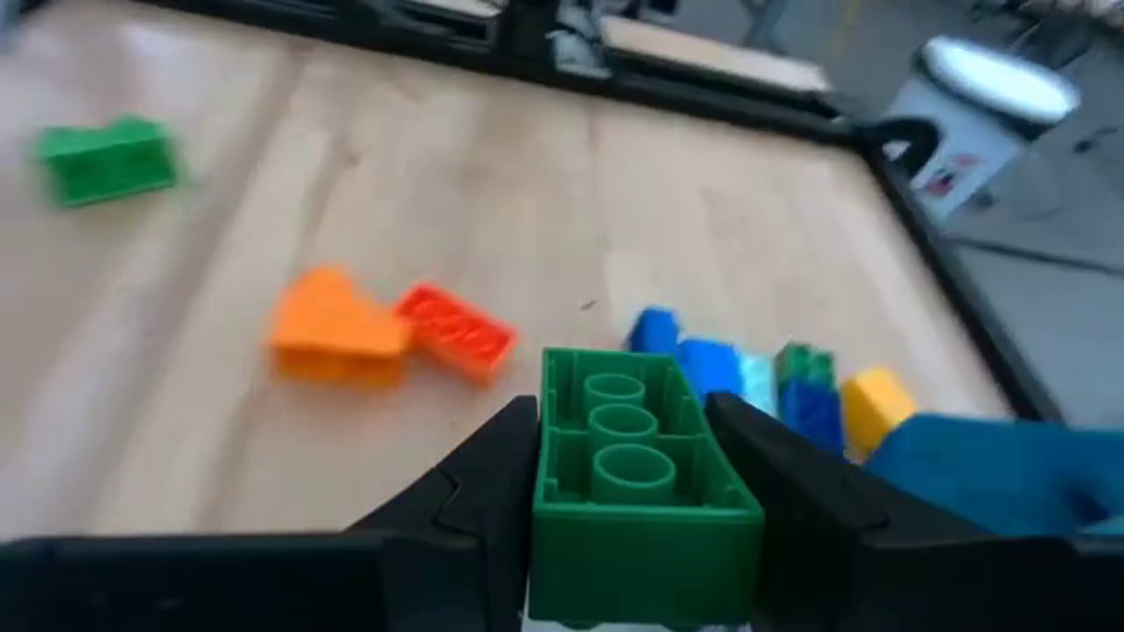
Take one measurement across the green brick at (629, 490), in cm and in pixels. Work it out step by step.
Real size ≈ 3.0 cm
Edges: (536, 486), (753, 497)
Size in pixels = √((753 - 536)² + (497 - 486)²) = 217 px
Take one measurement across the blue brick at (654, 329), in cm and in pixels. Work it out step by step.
Real size ≈ 2.6 cm
Edges: (632, 328), (678, 332)
Size in pixels = √((678 - 632)² + (332 - 328)²) = 46 px
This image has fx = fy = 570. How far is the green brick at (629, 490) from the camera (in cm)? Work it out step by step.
Distance from the camera = focal length × real size / size in pixels = 570 × 3.0 / 217 = 7.9 cm
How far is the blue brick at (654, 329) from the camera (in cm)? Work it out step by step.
Distance from the camera = focal length × real size / size in pixels = 570 × 2.6 / 46 = 32.2 cm
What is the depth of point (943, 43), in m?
1.73
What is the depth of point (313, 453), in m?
0.27
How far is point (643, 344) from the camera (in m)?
0.33
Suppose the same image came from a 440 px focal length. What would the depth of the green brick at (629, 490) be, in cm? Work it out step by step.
Distance from the camera = focal length × real size / size in pixels = 440 × 3.0 / 217 = 6.1 cm
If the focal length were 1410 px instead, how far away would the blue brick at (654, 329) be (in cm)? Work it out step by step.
Distance from the camera = focal length × real size / size in pixels = 1410 × 2.6 / 46 = 79.7 cm
